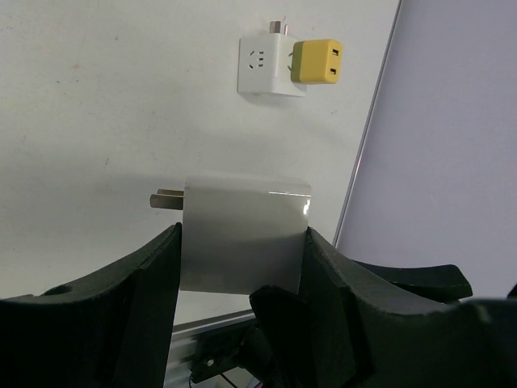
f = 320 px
[request] Which of the yellow adapter located at (317, 58) or the white cube socket adapter located at (245, 222) survives longer if the picture is cropped downward from its top?
[reply] the white cube socket adapter
[request] Looking from the bottom of the picture upward, is the white cube socket adapter located at (245, 222) seen later than the yellow adapter located at (317, 58)?
[reply] no
